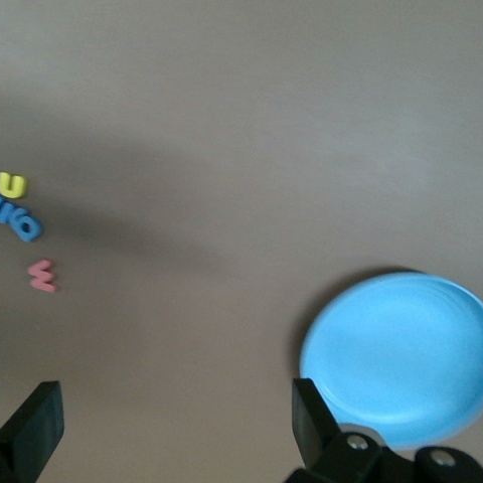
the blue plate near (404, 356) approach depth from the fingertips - 23.4 centimeters.
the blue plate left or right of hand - Right.
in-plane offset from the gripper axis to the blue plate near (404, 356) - Right: 22.5 centimeters and down: 8.8 centimeters.
